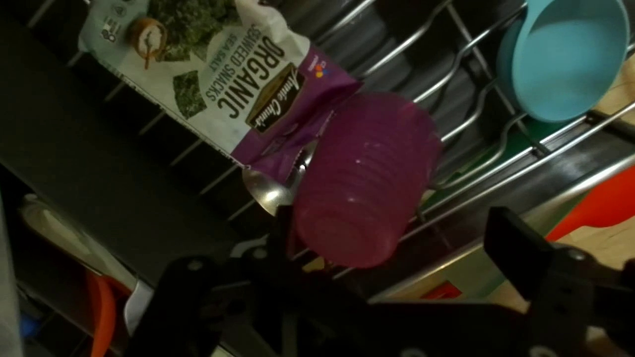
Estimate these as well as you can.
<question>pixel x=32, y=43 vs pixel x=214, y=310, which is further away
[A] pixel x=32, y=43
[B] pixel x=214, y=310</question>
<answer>[A] pixel x=32, y=43</answer>
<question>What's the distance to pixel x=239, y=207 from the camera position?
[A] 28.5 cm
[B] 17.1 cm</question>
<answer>[A] 28.5 cm</answer>
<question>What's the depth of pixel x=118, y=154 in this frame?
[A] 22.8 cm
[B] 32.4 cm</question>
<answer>[A] 22.8 cm</answer>
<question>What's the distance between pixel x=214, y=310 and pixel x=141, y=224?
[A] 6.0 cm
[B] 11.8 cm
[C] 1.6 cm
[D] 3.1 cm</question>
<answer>[B] 11.8 cm</answer>
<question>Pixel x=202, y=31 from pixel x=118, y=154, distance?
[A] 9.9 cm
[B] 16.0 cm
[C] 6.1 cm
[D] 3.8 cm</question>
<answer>[A] 9.9 cm</answer>
